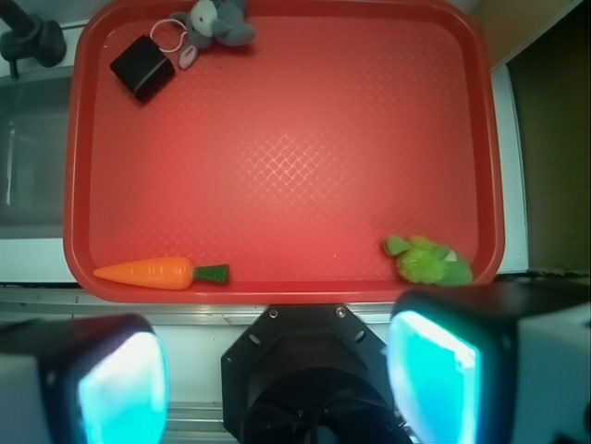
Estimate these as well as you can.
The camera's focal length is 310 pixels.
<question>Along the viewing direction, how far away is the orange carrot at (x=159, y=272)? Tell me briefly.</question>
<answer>It's about 262 millimetres away.</answer>
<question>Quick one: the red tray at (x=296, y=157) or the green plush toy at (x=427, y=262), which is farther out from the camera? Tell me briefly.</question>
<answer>I think the red tray.</answer>
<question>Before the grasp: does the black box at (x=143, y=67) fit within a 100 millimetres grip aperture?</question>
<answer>yes</answer>
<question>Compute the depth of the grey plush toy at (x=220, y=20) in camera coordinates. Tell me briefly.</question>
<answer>The camera is 261 millimetres from the grey plush toy at (x=220, y=20).</answer>
